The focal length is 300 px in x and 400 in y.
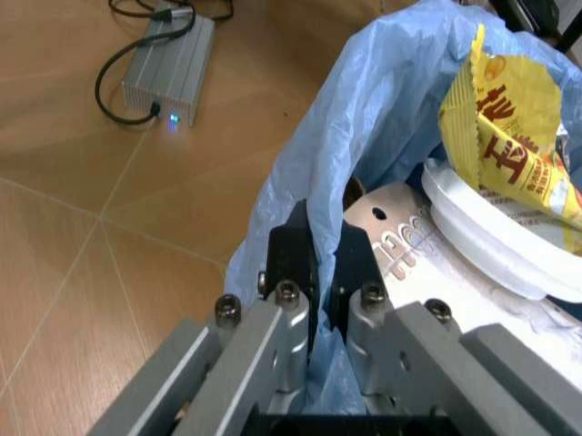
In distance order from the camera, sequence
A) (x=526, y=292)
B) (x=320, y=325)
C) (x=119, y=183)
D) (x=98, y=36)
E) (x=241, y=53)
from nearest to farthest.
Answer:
1. (x=320, y=325)
2. (x=526, y=292)
3. (x=119, y=183)
4. (x=98, y=36)
5. (x=241, y=53)

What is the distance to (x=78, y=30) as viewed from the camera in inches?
25.26

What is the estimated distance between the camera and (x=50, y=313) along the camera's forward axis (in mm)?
396

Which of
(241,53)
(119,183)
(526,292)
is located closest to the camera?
(526,292)

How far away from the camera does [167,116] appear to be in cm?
59.3

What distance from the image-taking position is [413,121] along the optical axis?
14.2cm

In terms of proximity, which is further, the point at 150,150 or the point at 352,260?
the point at 150,150

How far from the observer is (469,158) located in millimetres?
129

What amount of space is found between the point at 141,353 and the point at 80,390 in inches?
2.88

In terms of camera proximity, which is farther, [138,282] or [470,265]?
[138,282]

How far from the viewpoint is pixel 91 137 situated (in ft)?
1.749

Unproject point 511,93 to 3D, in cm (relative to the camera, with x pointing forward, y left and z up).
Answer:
(12.2, -9.3, 4.0)

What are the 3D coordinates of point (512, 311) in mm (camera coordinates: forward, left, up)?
(123, -94, -29)

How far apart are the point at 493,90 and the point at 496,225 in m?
0.042

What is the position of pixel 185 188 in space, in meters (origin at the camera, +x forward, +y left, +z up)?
(0.543, 0.191, 0.043)

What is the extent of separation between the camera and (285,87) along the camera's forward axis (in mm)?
763

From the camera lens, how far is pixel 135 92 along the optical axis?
22.31 inches

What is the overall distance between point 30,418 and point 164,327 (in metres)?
0.158

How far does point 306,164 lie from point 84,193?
0.497 meters

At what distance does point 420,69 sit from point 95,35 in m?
0.760

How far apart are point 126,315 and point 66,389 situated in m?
0.091

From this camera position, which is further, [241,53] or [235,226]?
[241,53]

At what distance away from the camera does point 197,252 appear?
49.6cm
